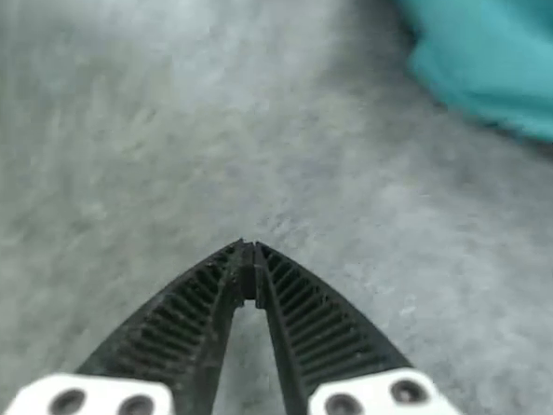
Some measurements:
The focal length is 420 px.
Question: What's the distance from my viewpoint to the surface at (438, 76)? [millimeters] Roughly is fine.
Answer: 154 mm

Question: What is the distance between the camera and the surface at (539, 176)? [millimeters] Roughly is fine.
Answer: 158 mm

Question: Give an estimate of the distance between the surface at (407, 164) and the surface at (32, 243). [millimeters] Roughly is fine.
Answer: 131 mm

Question: From this vantage point, how far off is the surface at (284, 192)? [millimeters] Roughly is fine.
Answer: 148 mm

Question: Give the depth of the surface at (407, 164) relative to the camera. [millimeters] Roughly is fine.
Answer: 154 mm

Question: depth from camera for the surface at (102, 178)
[millimeters] Roughly is fine.
Answer: 143 mm

